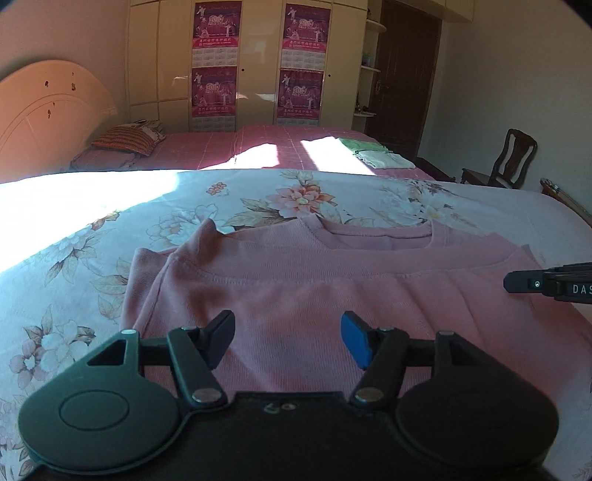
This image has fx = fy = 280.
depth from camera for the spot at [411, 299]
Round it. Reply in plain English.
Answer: Estimated at 9 inches.
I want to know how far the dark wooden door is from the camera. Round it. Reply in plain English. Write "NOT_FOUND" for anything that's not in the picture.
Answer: Its depth is about 100 inches.
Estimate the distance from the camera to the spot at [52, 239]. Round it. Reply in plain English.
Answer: The depth is 10 inches.
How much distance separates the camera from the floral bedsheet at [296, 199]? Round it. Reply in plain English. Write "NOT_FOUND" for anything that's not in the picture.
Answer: Around 15 inches.
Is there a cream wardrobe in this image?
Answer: yes
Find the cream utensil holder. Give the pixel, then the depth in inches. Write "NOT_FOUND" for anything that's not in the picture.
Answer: NOT_FOUND
